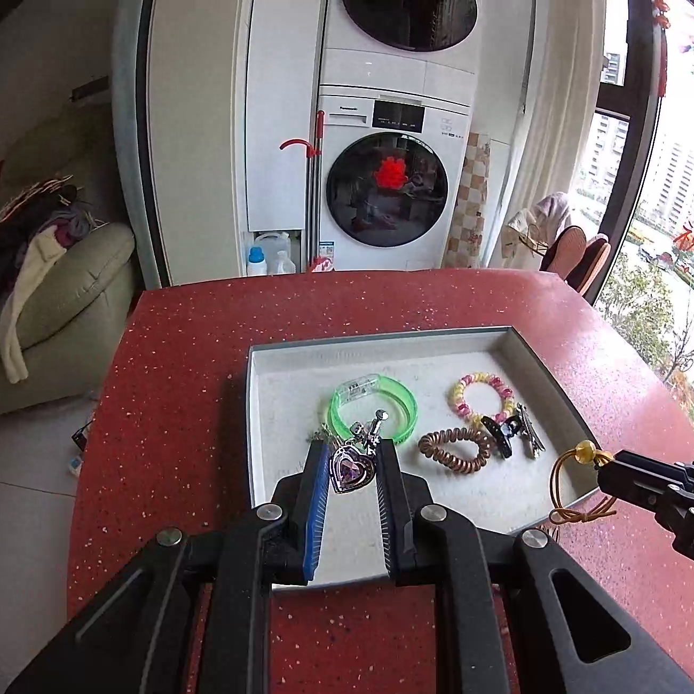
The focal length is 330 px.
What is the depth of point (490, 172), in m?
1.283
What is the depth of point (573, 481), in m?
0.246
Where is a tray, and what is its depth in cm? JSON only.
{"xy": [294, 379], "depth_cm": 31.4}
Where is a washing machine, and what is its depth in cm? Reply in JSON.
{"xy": [392, 155], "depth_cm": 106.6}
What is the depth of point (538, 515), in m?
0.223
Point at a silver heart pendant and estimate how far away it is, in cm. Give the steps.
Location: (351, 471)
Edges: (345, 443), (356, 489)
Span in the image = sqrt((356 - 345)^2 + (489 - 443)^2) = 47 px
Physical span: about 1.9 cm
Depth = focal length * physical span / span in the image = 330 * 1.9 / 47 = 13.3 cm
